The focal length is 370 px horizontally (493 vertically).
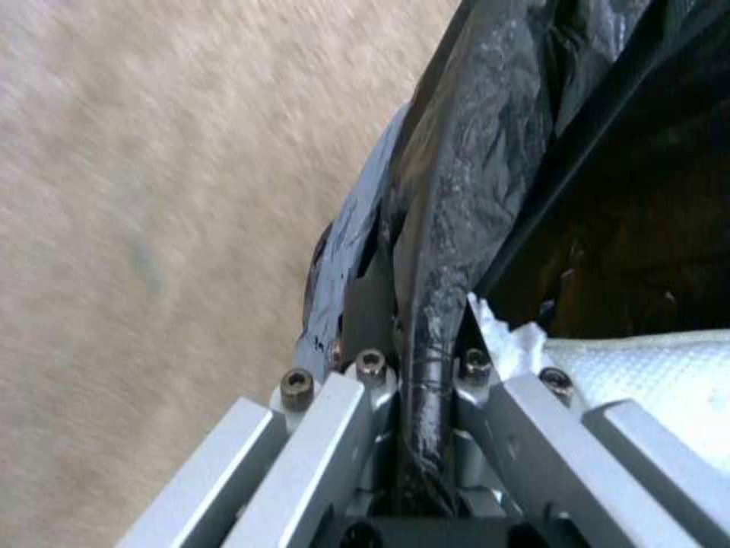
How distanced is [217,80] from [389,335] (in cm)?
31.7

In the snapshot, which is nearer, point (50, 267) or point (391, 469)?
point (391, 469)

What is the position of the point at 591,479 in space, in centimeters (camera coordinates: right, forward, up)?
(3.8, 6.2, -2.6)

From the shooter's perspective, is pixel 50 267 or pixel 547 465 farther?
pixel 50 267

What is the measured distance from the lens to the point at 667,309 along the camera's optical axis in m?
0.189

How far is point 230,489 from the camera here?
0.224ft

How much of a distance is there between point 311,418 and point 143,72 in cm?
33.4

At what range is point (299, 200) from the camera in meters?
0.367

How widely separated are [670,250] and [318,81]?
1.077 ft

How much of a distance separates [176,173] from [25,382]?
154 millimetres

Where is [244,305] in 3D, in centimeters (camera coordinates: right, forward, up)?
(-10.4, 32.7, -2.1)

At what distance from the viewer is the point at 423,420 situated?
90 mm

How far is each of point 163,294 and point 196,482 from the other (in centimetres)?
26.9

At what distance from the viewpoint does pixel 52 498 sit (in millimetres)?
247

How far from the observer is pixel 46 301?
0.266 m

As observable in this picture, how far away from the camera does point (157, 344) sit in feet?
0.957

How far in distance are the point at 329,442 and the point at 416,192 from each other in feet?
0.195

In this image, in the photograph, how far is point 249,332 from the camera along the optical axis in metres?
0.324

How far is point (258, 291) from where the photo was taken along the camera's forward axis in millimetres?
335

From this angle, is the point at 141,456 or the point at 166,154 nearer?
the point at 141,456

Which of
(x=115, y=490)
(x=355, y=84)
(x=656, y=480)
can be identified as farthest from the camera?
(x=355, y=84)

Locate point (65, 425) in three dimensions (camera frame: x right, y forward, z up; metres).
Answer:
(-0.208, 0.258, -0.079)

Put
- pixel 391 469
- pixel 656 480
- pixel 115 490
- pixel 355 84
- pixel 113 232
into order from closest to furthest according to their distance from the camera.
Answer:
pixel 656 480 < pixel 391 469 < pixel 115 490 < pixel 113 232 < pixel 355 84
